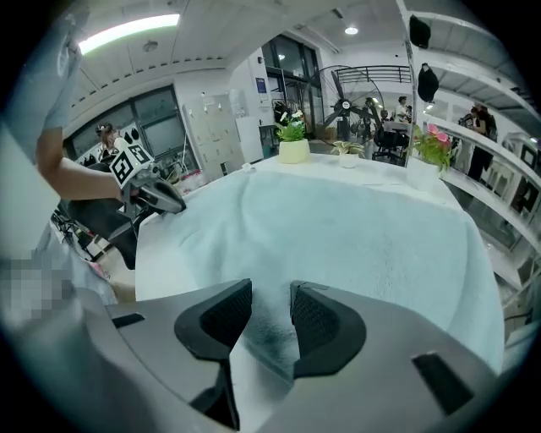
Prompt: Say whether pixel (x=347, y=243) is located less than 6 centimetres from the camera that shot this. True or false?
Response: false

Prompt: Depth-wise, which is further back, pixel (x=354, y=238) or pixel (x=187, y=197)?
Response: pixel (x=187, y=197)

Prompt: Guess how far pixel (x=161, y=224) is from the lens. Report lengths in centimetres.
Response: 24.8 centimetres

